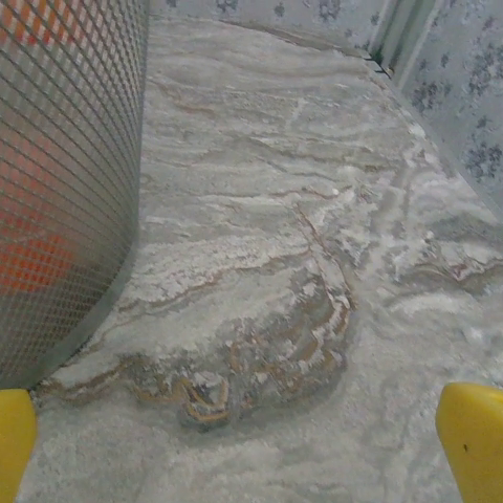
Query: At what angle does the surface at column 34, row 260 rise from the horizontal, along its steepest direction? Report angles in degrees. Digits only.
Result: 86
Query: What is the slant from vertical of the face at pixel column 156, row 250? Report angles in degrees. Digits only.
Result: 90
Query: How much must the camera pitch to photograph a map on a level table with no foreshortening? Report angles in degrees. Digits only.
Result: 43
